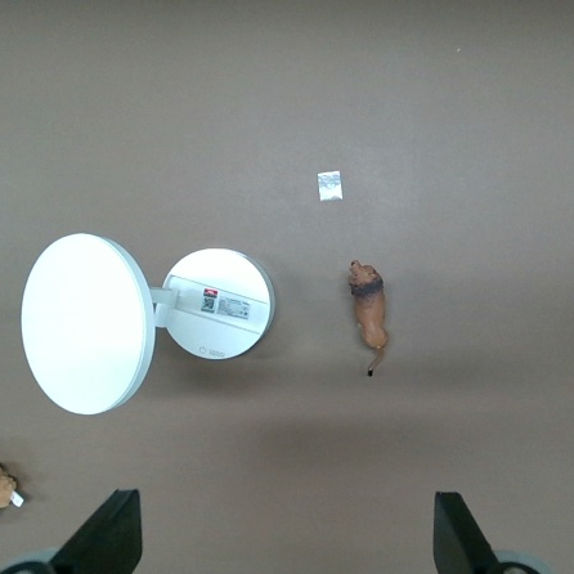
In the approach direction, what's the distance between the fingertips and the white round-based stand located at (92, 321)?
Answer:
0.159 m.
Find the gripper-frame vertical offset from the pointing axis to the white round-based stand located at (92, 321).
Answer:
Up by 0.044 m.
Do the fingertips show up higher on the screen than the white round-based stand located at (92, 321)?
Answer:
No.
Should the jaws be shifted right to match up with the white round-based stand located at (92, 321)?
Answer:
No.
